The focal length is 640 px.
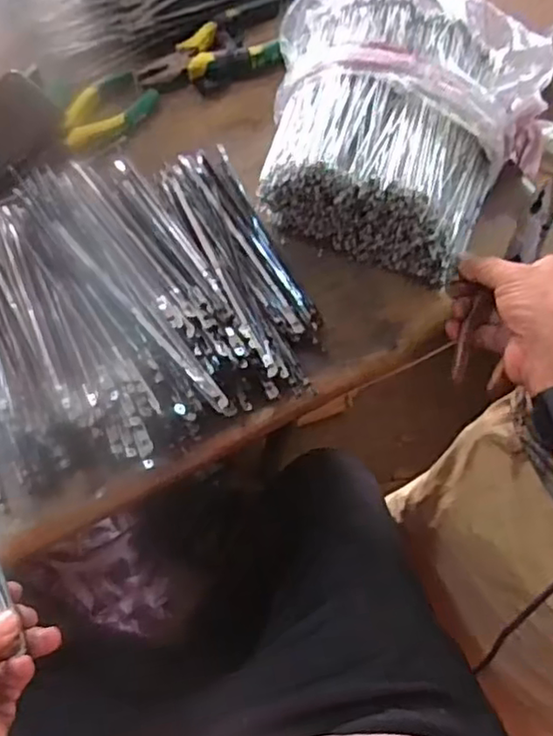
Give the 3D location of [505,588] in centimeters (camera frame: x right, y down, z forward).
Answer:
(23.8, 23.8, 67.9)

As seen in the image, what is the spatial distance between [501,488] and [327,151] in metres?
0.373

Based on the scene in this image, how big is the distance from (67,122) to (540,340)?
42.8 cm

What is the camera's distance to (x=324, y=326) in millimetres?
517

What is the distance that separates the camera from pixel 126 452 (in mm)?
414

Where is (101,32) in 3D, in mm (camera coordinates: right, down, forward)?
(-163, -299, 607)

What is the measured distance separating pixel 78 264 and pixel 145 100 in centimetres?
20.3

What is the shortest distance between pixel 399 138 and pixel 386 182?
1.74 inches

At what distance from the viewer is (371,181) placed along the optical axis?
0.481m

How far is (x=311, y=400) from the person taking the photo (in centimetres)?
49.6

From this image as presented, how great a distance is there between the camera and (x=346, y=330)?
1.708ft

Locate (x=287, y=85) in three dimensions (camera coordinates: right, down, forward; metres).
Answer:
(0.004, -0.229, 0.567)

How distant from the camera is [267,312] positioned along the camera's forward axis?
0.496 m

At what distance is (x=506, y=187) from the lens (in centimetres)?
61.1

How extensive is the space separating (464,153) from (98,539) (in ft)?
2.287

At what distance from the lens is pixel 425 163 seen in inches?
19.66

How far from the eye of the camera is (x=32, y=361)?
0.441 meters

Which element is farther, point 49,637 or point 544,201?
point 544,201

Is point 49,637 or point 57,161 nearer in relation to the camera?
point 49,637

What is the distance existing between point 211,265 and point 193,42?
0.253m
